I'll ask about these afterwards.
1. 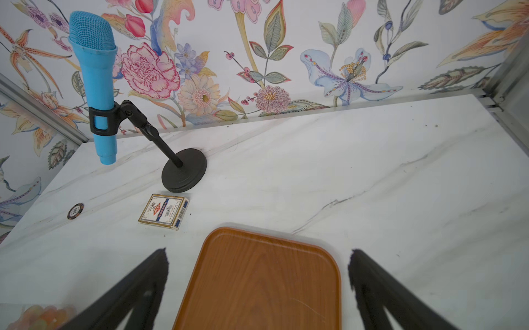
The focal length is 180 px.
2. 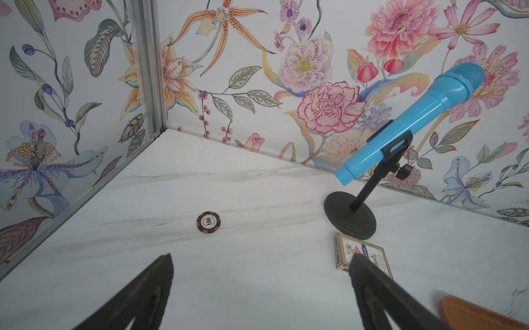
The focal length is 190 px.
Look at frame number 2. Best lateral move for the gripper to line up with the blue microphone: right.
